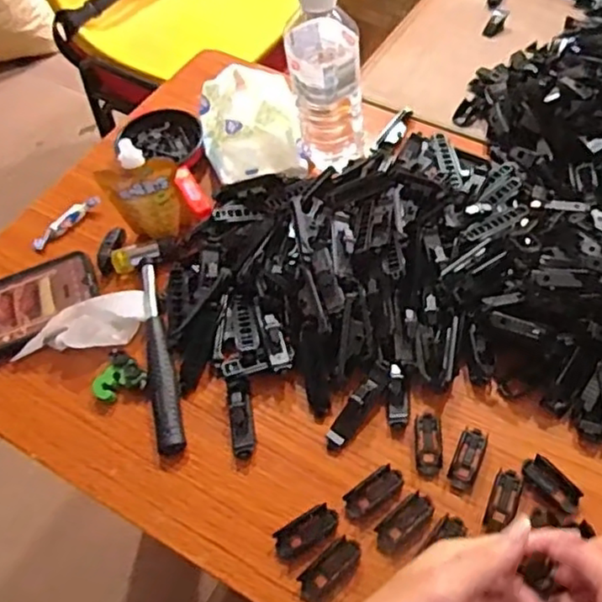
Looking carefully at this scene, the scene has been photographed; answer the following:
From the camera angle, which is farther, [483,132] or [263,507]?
[483,132]

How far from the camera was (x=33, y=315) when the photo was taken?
653mm

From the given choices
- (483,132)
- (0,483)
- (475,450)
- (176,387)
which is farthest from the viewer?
(0,483)

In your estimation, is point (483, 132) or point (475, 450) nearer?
point (475, 450)

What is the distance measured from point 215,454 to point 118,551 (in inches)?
27.95

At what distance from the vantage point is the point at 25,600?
1157mm

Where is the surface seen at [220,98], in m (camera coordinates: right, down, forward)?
(-0.083, -0.220, 0.710)

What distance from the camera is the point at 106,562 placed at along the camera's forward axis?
3.799 ft

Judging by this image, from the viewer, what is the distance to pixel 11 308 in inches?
26.10

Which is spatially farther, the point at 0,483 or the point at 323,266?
the point at 0,483

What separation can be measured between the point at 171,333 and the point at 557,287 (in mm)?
343

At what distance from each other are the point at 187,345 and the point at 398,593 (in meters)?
0.33

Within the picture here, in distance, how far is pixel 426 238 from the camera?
59.3 cm

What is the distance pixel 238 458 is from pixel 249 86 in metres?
0.42

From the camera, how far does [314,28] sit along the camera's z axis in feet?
2.03

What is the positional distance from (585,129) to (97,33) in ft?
3.26

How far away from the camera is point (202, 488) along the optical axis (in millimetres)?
546

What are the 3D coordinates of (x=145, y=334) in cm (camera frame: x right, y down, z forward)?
(-13.9, 2.9, 63.0)

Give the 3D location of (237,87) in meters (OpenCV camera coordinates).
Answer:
(-0.068, -0.241, 0.731)

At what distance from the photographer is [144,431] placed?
57.9cm

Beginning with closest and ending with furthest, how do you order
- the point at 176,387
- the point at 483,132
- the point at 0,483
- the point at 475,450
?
the point at 475,450 → the point at 176,387 → the point at 483,132 → the point at 0,483

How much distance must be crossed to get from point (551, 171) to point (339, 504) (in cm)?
39.7

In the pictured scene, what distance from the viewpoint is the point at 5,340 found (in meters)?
0.64
